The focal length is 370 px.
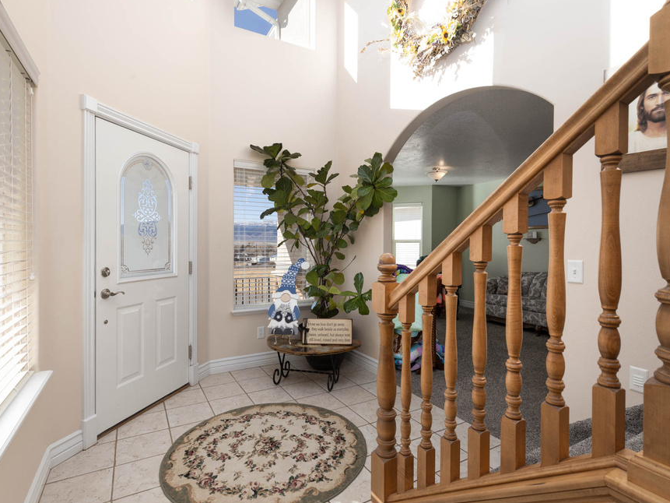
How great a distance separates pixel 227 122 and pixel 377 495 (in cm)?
321

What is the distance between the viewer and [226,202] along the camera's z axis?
11.6 ft

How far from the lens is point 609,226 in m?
0.78

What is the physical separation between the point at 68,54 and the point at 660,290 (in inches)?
114

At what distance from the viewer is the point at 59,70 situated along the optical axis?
2.12 meters

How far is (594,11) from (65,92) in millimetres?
2878

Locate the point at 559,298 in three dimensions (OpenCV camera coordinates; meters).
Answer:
(0.54, 0.11, 0.90)

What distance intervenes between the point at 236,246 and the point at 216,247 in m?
0.21

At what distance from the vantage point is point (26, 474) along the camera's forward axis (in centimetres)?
170

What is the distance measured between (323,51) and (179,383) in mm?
3579

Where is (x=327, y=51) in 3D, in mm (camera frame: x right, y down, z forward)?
(-78, -2163, 4004)

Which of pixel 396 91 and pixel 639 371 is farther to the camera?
pixel 396 91

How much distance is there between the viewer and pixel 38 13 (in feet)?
6.30

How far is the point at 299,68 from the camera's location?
152 inches

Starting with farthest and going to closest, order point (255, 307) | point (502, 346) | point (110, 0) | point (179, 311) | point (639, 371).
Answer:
point (502, 346), point (255, 307), point (179, 311), point (110, 0), point (639, 371)

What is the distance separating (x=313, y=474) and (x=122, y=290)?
174 cm

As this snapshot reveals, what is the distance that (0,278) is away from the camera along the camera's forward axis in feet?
5.02

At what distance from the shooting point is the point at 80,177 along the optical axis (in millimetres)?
2255

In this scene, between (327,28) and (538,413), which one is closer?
(538,413)

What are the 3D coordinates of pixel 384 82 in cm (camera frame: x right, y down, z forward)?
(44, -152, 334)

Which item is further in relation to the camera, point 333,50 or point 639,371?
point 333,50

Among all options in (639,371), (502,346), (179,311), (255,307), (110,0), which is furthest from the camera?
(502,346)

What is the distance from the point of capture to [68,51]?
2155 mm
